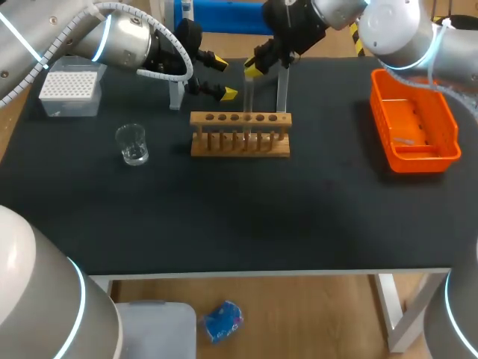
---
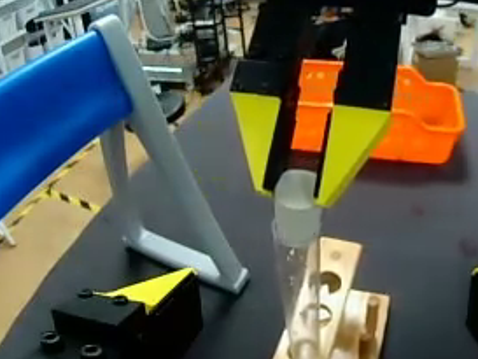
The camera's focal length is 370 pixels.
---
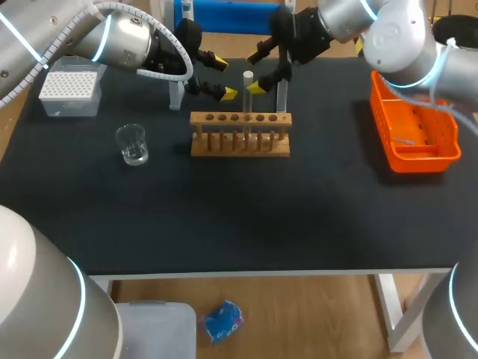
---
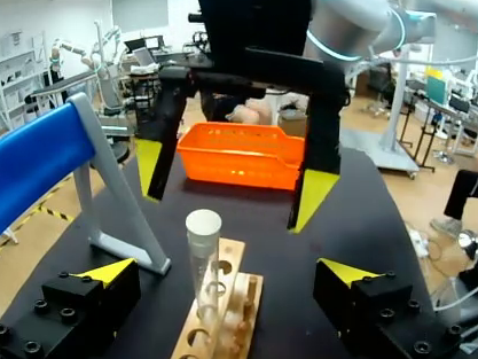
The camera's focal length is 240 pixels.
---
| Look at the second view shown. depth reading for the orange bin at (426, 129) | 0.434 meters |
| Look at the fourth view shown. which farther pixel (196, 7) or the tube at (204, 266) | pixel (196, 7) |
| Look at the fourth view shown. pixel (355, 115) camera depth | 3.428 meters |
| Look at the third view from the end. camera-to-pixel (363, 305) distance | 0.319 meters |
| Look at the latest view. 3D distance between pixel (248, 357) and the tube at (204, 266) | 0.185 meters |
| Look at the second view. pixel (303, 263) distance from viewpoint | 0.157 meters |
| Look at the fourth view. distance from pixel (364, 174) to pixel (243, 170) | 0.337 meters |
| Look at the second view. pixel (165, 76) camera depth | 2.657 meters |
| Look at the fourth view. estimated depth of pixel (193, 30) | 4.597 meters |
